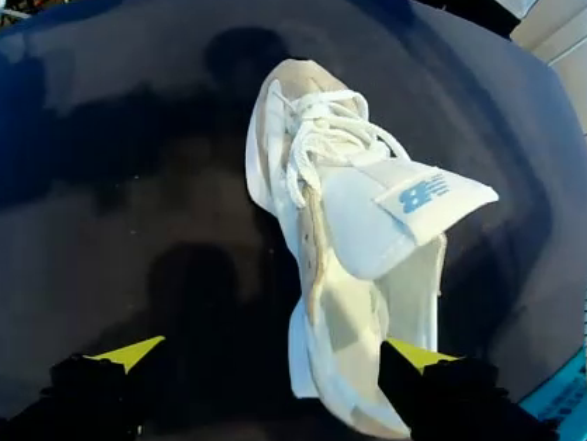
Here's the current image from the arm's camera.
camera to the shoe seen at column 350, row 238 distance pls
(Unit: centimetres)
Maybe 11.6cm.
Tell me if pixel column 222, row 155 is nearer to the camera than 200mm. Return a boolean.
false
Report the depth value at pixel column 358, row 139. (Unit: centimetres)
Depth: 17.3cm.
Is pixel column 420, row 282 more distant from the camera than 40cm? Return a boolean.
false
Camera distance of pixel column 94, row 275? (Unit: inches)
Roughly 8.1in from the viewpoint.
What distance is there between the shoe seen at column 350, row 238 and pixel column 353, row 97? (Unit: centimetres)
About 11.6cm, straight-line.
